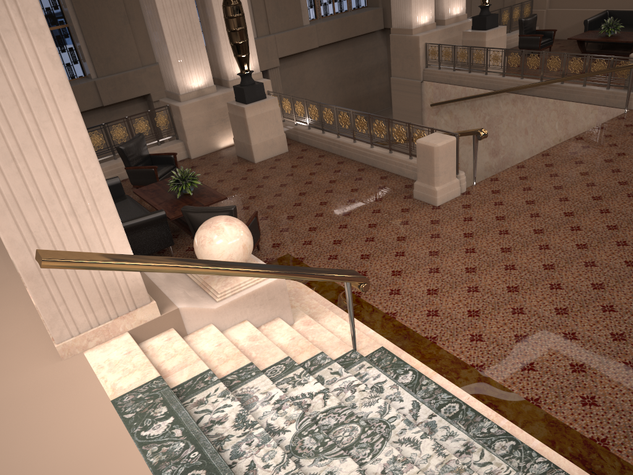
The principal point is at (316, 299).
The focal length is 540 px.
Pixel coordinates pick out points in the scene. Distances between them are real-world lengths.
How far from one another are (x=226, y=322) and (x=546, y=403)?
2.59 metres

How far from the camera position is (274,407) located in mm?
3516

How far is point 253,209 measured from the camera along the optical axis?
791 centimetres

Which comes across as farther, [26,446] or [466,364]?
[466,364]

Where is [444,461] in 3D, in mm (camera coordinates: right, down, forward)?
(775, 977, 3292)

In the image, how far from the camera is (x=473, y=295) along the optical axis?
5.43 meters

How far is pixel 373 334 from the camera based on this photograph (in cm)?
513

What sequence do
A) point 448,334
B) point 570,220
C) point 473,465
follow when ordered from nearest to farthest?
point 473,465, point 448,334, point 570,220

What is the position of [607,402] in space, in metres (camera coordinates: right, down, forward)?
(2.18, 0.77, 4.08)

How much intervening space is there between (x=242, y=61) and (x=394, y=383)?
22.7 ft

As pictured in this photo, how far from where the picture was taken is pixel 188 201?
733cm

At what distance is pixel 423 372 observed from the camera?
4611 millimetres

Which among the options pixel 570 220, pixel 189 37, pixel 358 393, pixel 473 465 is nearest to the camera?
pixel 473 465

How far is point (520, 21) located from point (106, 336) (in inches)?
512

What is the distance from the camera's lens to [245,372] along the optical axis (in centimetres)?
384

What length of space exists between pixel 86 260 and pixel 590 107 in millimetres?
9669

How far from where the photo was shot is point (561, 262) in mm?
5692

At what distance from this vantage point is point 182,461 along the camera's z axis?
9.52 ft

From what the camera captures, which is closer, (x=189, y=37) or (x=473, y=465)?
(x=473, y=465)

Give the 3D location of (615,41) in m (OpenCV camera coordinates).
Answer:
(6.33, -5.48, 11.54)

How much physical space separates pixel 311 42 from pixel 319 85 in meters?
1.78

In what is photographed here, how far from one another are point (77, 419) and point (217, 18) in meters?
8.72

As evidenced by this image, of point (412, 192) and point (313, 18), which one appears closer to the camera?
point (412, 192)
